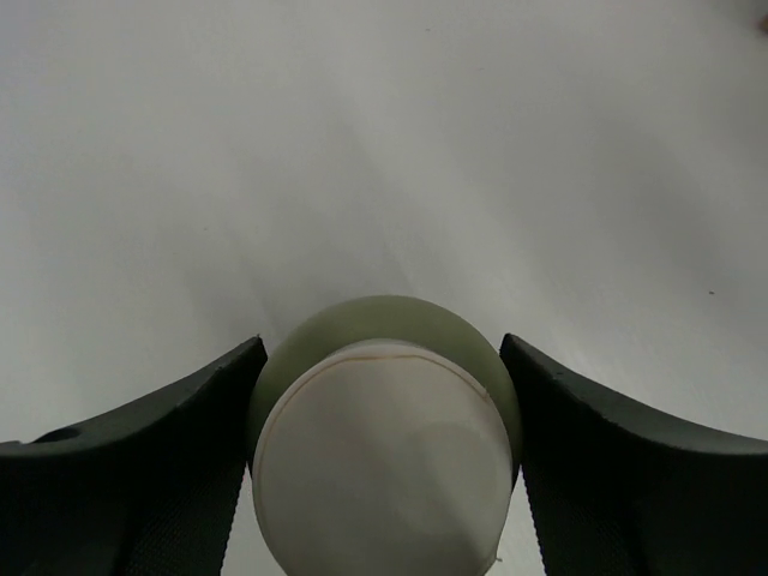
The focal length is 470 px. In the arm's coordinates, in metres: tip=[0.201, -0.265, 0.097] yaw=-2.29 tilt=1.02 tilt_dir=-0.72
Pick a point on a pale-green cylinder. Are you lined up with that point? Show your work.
Pale-green cylinder: at (384, 443)
Where the gripper would land, going straight down: (382, 347)
Gap right in the picture ≈ 0.002 m
Gap up in the picture ≈ -0.019 m
Picture right, in the arm's axes = (cos(yaw), sin(yaw)) = (cos(-2.29), sin(-2.29)) = (-0.659, -0.752)
Picture up, in the arm's axes = (-sin(yaw), cos(yaw)) = (0.752, -0.659)
Move = gap right × picture right + gap up × picture up = 0.002 × (-0.659, -0.752) + (-0.019) × (0.752, -0.659) = (-0.016, 0.011) m
Target = tip + move = (0.201, -0.265) + (-0.016, 0.011) = (0.185, -0.254) m
Length of the move = √((-0.016)² + 0.011²) = 0.019 m
Lined up (within 0.02 m)? 0.019 < 0.02, so yes
